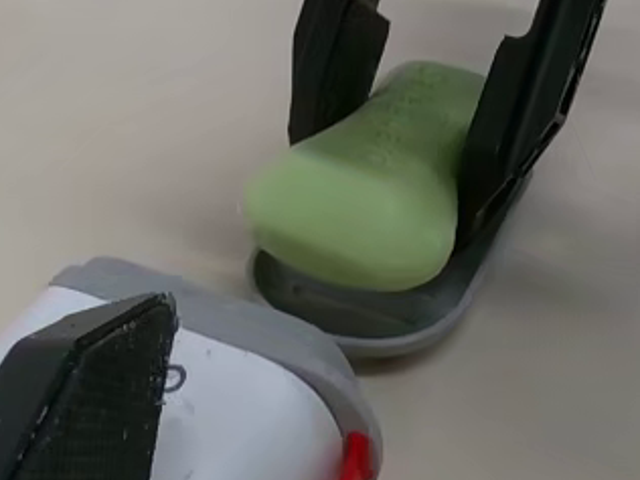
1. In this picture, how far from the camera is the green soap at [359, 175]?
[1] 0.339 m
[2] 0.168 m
2
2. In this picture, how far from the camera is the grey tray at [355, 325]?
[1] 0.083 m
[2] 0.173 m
2
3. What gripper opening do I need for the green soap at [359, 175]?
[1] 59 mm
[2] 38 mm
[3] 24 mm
2
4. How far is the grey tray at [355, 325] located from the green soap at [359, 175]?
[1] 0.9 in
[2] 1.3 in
2
